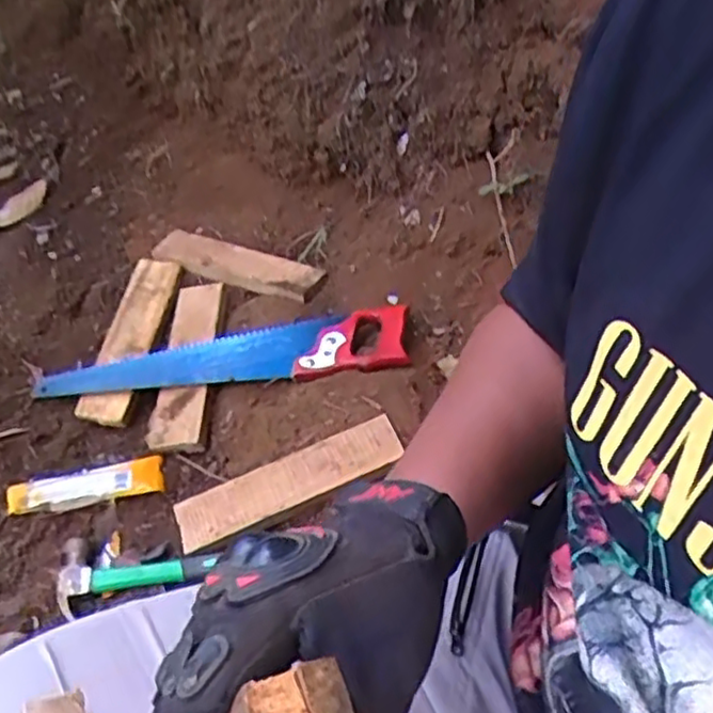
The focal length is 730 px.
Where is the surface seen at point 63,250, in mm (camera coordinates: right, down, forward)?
(-443, -160, 1097)

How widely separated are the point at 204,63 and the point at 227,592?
980 mm

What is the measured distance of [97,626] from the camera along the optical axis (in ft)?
1.583

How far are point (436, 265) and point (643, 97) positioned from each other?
0.614 metres

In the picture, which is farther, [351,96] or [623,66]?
[351,96]

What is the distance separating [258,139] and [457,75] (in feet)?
1.003

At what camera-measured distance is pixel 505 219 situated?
2.873 feet

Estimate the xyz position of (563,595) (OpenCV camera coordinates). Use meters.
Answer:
(0.105, 0.121, 0.368)

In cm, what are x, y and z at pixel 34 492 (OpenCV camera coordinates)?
(-35.1, 14.8, 79.1)

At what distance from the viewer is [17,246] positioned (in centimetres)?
114.6

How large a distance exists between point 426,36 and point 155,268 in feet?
1.523

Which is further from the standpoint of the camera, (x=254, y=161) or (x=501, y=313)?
(x=254, y=161)

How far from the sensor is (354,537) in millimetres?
314

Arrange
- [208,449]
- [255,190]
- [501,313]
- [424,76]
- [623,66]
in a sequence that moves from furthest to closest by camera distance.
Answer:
[255,190] → [424,76] → [208,449] → [501,313] → [623,66]

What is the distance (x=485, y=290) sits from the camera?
0.879 meters

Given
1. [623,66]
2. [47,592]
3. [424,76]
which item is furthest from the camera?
[424,76]

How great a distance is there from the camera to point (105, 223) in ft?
3.666

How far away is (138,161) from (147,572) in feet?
2.262

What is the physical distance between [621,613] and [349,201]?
0.754 metres

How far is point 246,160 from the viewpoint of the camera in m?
1.070

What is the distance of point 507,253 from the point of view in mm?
880

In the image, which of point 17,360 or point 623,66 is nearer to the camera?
point 623,66

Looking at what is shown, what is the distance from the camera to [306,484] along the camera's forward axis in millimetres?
739
